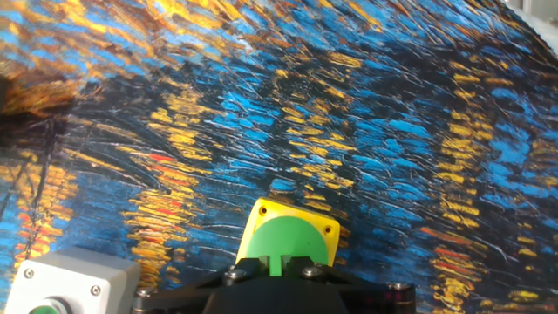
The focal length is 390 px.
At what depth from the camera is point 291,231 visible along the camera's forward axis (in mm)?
290

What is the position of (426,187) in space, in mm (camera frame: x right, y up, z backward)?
(138, -33, -375)

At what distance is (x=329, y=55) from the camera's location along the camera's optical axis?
1.263 ft

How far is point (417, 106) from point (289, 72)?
0.421ft

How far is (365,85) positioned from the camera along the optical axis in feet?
1.256

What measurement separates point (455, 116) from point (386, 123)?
0.067 meters

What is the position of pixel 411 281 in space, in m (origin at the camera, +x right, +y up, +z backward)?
(0.122, -0.119, -0.369)

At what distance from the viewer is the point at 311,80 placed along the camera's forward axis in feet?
1.258

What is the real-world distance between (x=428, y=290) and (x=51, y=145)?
380mm

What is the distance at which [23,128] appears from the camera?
1.242ft

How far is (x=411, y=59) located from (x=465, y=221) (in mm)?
163

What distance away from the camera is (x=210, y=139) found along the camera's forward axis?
1.243ft

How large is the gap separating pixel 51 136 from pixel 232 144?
17.2 centimetres

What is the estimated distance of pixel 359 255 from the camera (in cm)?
37.0

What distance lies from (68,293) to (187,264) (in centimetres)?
10.2

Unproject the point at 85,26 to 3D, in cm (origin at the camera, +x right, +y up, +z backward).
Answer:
(-19.2, 12.4, -38.6)

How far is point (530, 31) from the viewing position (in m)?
0.385

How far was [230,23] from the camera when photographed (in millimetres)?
387
